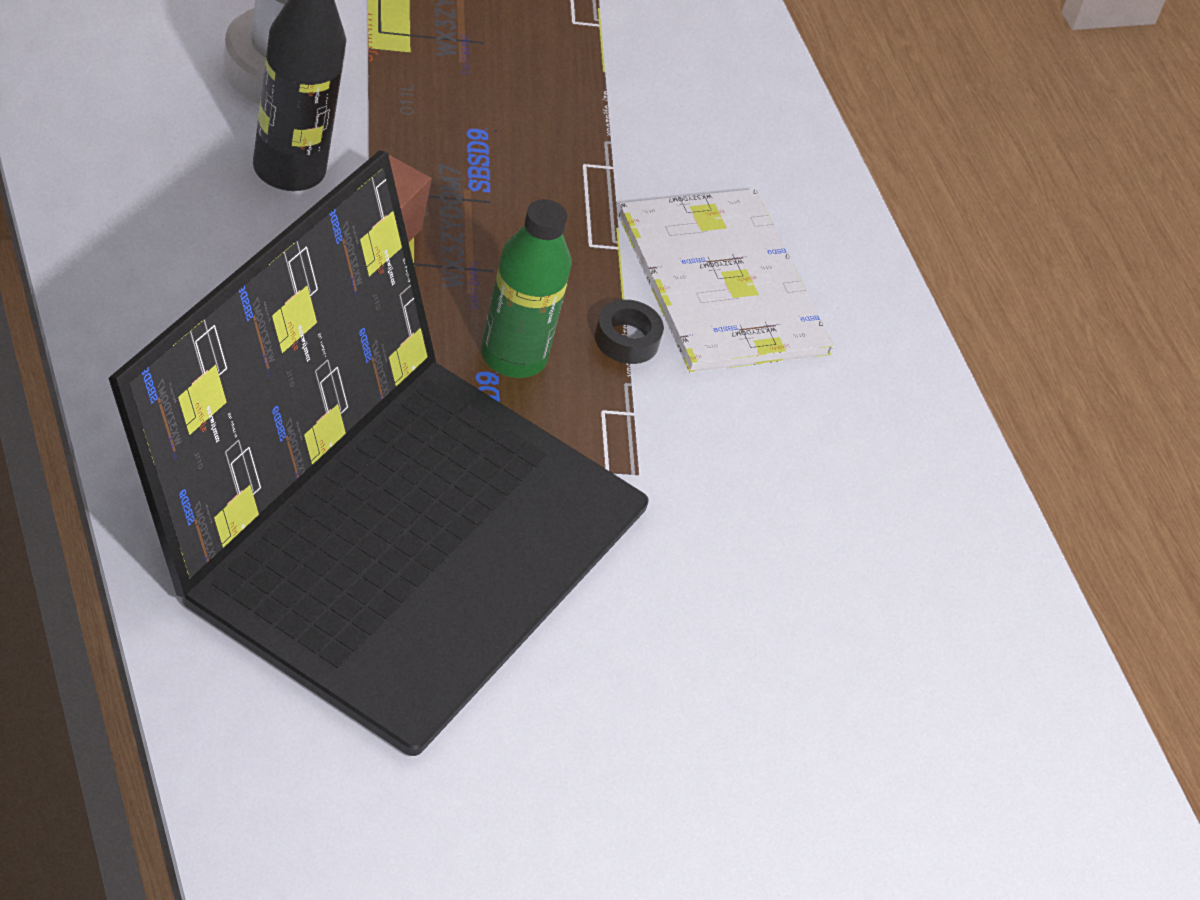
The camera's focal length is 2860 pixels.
Input: The bottle @ [528, 293] — depth?
A) 2.14 m B) 1.00 m
Output: A)
Input: The laptop @ [356, 476] — depth?
A) 4.59 m B) 2.10 m
Output: B)
Input: The book @ [724, 280] — depth?
A) 2.31 m B) 4.24 m
Output: A)
Input: The spot at pixel [431, 719] — depth?
A) 8.85 m B) 3.25 m C) 5.36 m D) 1.97 m
Output: D)
